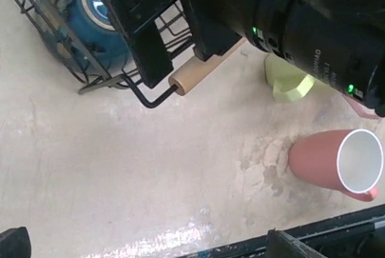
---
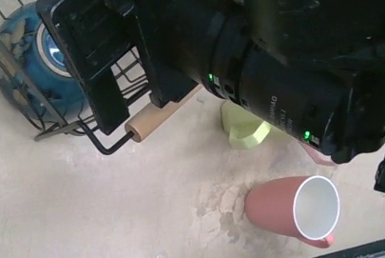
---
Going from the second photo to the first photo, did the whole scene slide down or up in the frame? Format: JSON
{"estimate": "up"}
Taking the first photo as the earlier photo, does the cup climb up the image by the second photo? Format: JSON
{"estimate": "no"}
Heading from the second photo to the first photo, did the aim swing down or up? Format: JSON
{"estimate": "down"}
